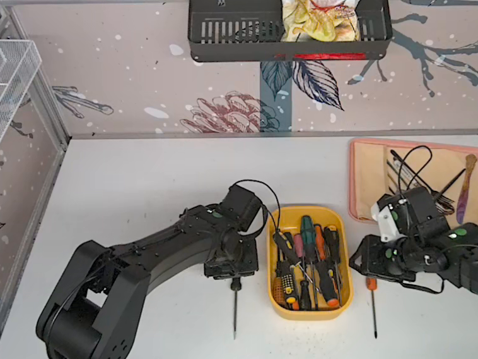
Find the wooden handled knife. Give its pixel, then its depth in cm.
(472, 158), 116.4 cm
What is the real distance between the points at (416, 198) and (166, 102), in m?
0.76
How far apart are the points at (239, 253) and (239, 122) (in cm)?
52.3
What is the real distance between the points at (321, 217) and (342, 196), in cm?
11.5
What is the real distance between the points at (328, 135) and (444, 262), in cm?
69.0
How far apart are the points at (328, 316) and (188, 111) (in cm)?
64.9
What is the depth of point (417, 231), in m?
0.67
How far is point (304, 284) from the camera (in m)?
0.93
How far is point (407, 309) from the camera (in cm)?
90.9
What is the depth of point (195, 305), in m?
0.93
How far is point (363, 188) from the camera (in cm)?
111.0
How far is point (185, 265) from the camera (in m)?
0.62
